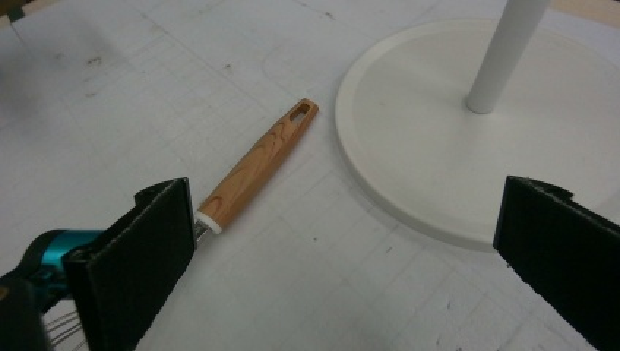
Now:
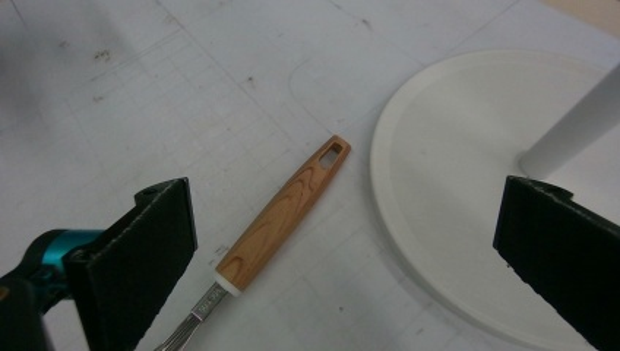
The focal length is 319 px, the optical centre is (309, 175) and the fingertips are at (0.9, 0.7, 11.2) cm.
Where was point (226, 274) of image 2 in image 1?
[207, 211]
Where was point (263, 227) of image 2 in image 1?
[240, 171]
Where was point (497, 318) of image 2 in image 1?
[455, 225]
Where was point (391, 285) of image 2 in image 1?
[360, 215]
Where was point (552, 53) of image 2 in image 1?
[487, 20]
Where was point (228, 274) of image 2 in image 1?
[209, 211]
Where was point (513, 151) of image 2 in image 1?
[458, 94]
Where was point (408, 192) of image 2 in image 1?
[369, 135]
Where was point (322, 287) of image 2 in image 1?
[297, 223]
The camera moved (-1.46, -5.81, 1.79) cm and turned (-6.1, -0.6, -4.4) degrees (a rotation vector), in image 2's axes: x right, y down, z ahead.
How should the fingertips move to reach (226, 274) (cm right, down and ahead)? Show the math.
In image 1: (207, 211)
Lens distortion: small
With the camera's turn undone = (207, 211) rotated by (6.1, 0.6, 4.4) degrees = (210, 169)
Shift in y = 169 − 274 = -105 px
Pixels from centre = 169 − 175 = -6 px
Depth = (focal length × move down − pixels from centre × move ahead) ÷ shift = (319 × (-5.81) − (-6) × 1.79) ÷ (-105) = (-1853.39 − (-10.74)) ÷ (-105) = -1842.65 ÷ (-105) = 17.5 cm
Right of the camera = (x − centre x) × depth ÷ focal length = (226 − 309) × 17.5 ÷ 319 = -4.6 cm
Down from the camera = (y − centre y) × depth ÷ focal length = (274 − 175) × 17.5 ÷ 319 = 5.4 cm
Offset = (right, down, depth) − fingertips = (-4.6, 5.4, 17.5) − (0.9, 0.7, 11.2) = (-5.5, 4.7, 6.3) cm
Would the fingertips close on that exact spot? no
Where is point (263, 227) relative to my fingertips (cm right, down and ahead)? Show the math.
In image 1: (240, 171)
Lens distortion: small
With the camera's turn undone = (240, 171) rotated by (6.1, 0.6, 4.4) degrees = (245, 132)
Shift in y = 132 − 227 = -95 px
Pixels from centre = 132 − 175 = -43 px
Depth = (focal length × move down − pixels from centre × move ahead) ÷ shift = (319 × (-5.81) − (-43) × 1.79) ÷ (-95) = (-1853.39 − (-76.97)) ÷ (-95) = -1776.42 ÷ (-95) = 18.7 cm
Right of the camera = (x − centre x) × depth ÷ focal length = (263 − 309) × 18.7 ÷ 319 = -2.7 cm
Down from the camera = (y − centre y) × depth ÷ focal length = (227 − 175) × 18.7 ÷ 319 = 3.0 cm
Offset = (right, down, depth) − fingertips = (-2.7, 3.0, 18.7) − (0.9, 0.7, 11.2) = (-3.6, 2.3, 7.5) cm
Would the fingertips close on that exact spot? no
